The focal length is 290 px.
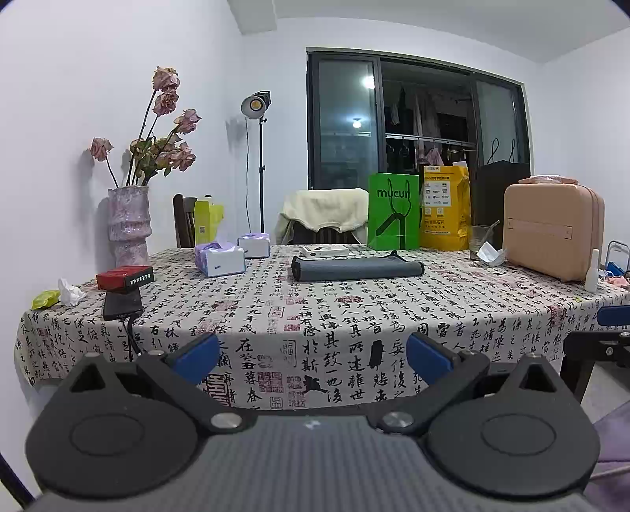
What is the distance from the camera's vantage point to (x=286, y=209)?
178.2 centimetres

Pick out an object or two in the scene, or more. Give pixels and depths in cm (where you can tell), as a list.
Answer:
- red box [125,277]: 52.6 cm
- pink case [551,228]: 53.9 cm
- yellow bag [445,208]: 96.5 cm
- dark grey towel [356,269]: 62.5 cm
- table [394,315]: 42.1 cm
- glass [478,240]

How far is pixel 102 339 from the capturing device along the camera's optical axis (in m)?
0.372

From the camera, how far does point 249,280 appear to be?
2.097 ft

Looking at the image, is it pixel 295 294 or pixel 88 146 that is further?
pixel 88 146

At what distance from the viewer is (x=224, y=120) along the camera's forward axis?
1.859 metres

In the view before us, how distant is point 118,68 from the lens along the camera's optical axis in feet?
2.034

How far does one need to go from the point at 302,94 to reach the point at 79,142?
2.075 meters

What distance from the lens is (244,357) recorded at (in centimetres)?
38.4

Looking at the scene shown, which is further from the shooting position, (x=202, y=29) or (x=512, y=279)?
(x=202, y=29)

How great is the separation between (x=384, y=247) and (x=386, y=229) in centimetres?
6.5

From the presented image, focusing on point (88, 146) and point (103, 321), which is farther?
point (88, 146)

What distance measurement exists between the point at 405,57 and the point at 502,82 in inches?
45.64

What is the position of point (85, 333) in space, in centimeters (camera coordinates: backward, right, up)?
(-37.1, -38.1, -11.7)

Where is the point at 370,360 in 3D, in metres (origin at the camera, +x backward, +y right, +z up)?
(-0.386, 0.078, -0.135)

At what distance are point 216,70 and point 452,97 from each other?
331.8 centimetres

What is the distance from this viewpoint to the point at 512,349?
1.297 ft

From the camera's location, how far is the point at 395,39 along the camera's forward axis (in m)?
2.093
